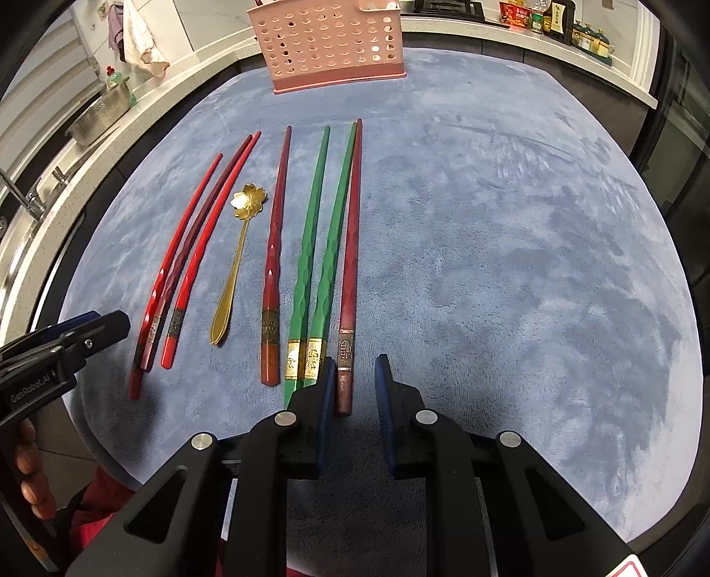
Input: Need depth of the spot at pixel (x=180, y=443) from the camera.
Output: I'd say 4.6 inches.
Input: Need depth of the gold flower-bowled spoon at (x=235, y=262) from the camera.
Output: I'd say 6.5 inches.
Input: Need depth of the dark red chopstick at (x=351, y=249) from the camera.
Output: I'd say 6.1 inches.
Input: Need depth of the spot at pixel (x=456, y=298) from the camera.
Output: I'd say 5.2 inches.
Input: Need depth of the spot at pixel (x=415, y=424) from the camera.
Output: I'd say 2.9 inches.
Input: Need depth of the spot at pixel (x=497, y=286) from the camera.
Output: I'd say 5.1 inches.
Input: How far would I have to move to get from the dark red chopstick at (x=351, y=249) to the spot at pixel (x=316, y=251) in a straight line?
Output: About 0.8 inches, straight-line.
Input: From this vantage point, how far off is the spot at pixel (x=316, y=251)?
Output: Estimated at 6.2 inches.
